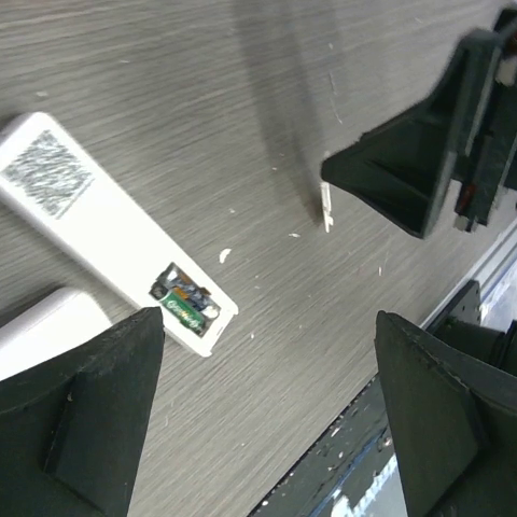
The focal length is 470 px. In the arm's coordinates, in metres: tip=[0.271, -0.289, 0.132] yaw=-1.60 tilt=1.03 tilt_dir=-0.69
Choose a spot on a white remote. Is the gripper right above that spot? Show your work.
White remote: pixel (32, 166)
Going straight down, the gripper lands at: (117, 280)
Error right in the image ≈ -0.035 m
Error up in the image ≈ 0.050 m
Image right, in the arm's axes = (cos(yaw), sin(yaw)) = (cos(-1.60), sin(-1.60)) = (-0.029, -1.000)
Image up, in the arm's axes = (-sin(yaw), cos(yaw)) = (1.000, -0.029)
Move = error right · image right + error up · image up = -0.035 · (-0.029, -1.000) + 0.050 · (1.000, -0.029) = (0.051, 0.034) m
Target = tip + move = (0.271, -0.289) + (0.051, 0.034) = (0.322, -0.255) m
Distance to move = √(0.051² + 0.034²) = 0.061 m
Lined up (within 0.02 m)? 0.061 ≥ 0.02, so no
